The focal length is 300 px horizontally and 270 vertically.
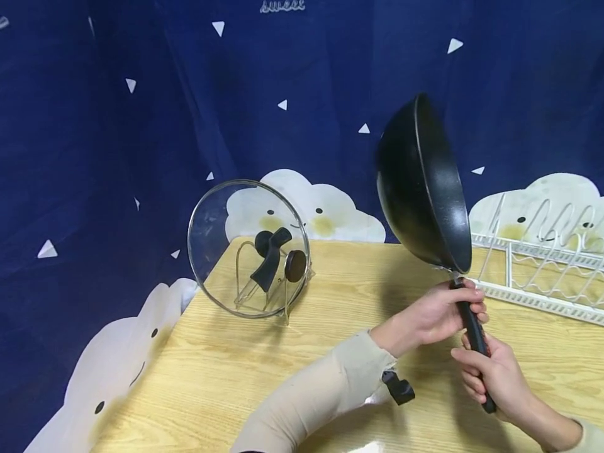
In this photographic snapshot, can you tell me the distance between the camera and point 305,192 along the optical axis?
765mm

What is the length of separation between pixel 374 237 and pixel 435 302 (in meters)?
0.435

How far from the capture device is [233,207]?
32.17 inches

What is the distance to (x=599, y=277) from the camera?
590 millimetres

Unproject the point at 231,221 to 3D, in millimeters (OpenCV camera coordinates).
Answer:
(-193, -14, 850)

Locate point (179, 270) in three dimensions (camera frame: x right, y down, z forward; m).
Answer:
(-0.264, 0.107, 0.678)

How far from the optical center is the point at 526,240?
66.6 cm

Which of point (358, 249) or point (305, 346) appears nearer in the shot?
point (305, 346)

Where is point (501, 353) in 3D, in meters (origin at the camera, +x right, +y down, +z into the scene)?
(0.241, 0.171, 0.347)

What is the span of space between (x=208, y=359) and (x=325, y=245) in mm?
399

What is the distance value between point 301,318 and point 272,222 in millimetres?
319

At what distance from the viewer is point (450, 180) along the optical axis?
1.795 feet

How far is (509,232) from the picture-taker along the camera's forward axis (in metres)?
0.691

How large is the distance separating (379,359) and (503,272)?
0.460 meters

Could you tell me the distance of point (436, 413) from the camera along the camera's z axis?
452 millimetres

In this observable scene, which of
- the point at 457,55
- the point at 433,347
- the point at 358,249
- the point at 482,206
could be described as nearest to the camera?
the point at 457,55

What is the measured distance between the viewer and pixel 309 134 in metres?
0.654

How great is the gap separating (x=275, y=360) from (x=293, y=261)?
205 millimetres

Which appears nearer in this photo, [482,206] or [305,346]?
[305,346]

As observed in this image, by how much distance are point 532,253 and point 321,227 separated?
51.4cm

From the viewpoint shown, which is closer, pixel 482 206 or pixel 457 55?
pixel 457 55

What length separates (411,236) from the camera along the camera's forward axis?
396mm

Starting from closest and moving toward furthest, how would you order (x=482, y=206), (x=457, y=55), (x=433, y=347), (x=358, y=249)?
(x=457, y=55)
(x=433, y=347)
(x=482, y=206)
(x=358, y=249)
